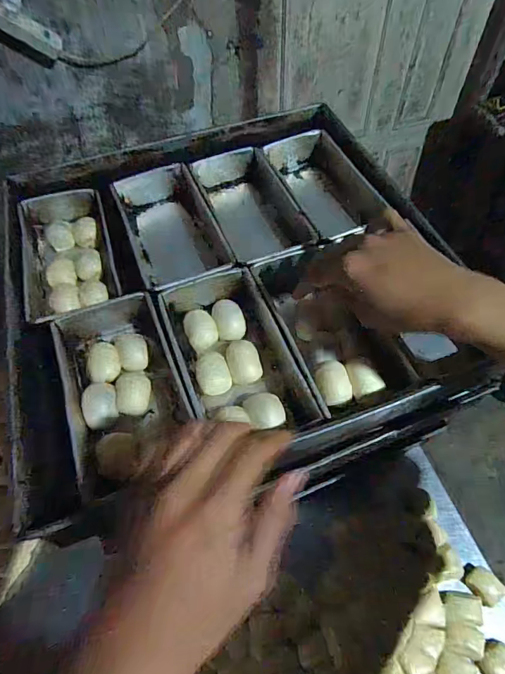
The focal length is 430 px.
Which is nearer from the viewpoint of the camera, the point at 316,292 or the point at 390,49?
the point at 316,292

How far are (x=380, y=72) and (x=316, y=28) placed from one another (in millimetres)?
291

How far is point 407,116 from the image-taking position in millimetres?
1529

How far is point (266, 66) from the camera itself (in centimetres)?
119.9

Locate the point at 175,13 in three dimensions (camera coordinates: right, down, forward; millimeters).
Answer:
(-174, -738, 974)

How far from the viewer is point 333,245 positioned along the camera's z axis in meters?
0.483

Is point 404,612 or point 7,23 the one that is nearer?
point 404,612

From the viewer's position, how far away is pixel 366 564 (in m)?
0.531

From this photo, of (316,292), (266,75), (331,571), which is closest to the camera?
(316,292)

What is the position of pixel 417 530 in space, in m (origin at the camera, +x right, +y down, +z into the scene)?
(0.213, 0.248, 0.547)

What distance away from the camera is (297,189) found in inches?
23.83

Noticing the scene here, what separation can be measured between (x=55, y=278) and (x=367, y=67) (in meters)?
1.291

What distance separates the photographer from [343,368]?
0.422 meters

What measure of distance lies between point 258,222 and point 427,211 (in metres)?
1.430

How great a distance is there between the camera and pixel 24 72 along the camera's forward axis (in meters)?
0.965

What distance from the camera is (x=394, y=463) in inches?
22.82

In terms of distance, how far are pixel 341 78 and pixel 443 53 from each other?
1.201 ft

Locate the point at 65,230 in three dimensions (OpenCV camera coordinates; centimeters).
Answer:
(-23.8, -13.7, 55.8)

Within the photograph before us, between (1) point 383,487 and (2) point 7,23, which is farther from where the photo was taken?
(2) point 7,23

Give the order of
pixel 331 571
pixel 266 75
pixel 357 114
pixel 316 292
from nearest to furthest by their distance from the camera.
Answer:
pixel 316 292 < pixel 331 571 < pixel 266 75 < pixel 357 114

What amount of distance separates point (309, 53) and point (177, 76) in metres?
0.426

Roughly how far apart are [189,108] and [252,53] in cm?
22.8

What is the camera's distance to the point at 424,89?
57.59 inches
